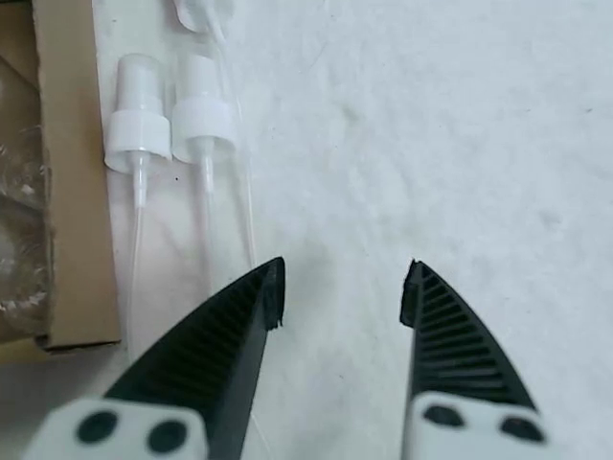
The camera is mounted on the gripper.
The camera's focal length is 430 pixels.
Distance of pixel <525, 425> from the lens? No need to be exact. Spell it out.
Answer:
seven centimetres
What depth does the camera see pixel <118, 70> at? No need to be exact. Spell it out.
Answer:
seventeen centimetres
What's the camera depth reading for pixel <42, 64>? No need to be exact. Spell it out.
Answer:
thirteen centimetres
